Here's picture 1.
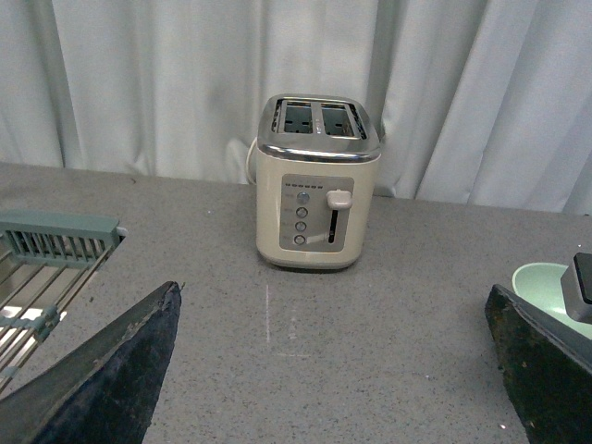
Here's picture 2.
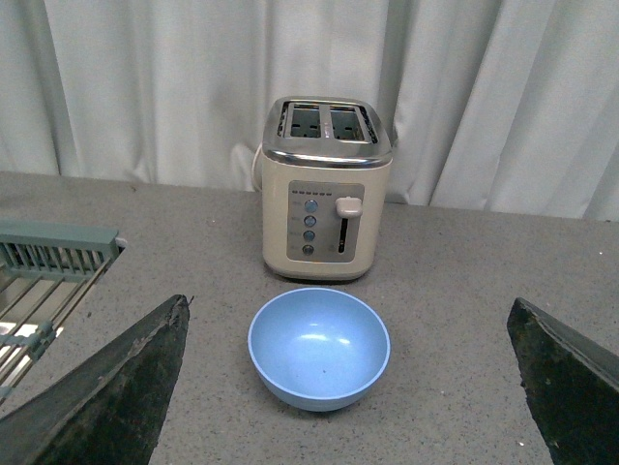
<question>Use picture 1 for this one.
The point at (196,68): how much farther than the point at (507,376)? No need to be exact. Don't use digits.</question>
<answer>Fifty-two centimetres.</answer>
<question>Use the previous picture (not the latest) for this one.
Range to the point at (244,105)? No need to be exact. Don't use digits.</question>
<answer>Sixty-seven centimetres.</answer>
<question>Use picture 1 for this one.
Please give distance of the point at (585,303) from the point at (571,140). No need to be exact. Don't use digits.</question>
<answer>Fifty centimetres.</answer>
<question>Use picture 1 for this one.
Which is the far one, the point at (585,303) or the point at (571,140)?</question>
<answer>The point at (571,140).</answer>
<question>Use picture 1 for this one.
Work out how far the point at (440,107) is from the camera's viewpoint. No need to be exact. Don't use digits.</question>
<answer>Sixty-three centimetres.</answer>
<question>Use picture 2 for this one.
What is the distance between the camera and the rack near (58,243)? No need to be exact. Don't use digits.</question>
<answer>Fifty-seven centimetres.</answer>
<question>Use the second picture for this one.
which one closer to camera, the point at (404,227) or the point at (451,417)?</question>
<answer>The point at (451,417).</answer>
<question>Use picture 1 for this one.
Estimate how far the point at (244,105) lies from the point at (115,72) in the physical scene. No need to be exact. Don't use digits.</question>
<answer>Twenty-three centimetres.</answer>
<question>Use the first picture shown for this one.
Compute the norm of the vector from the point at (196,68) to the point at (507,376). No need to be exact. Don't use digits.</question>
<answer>Sixty-four centimetres.</answer>
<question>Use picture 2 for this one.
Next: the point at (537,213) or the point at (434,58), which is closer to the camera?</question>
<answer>The point at (434,58).</answer>
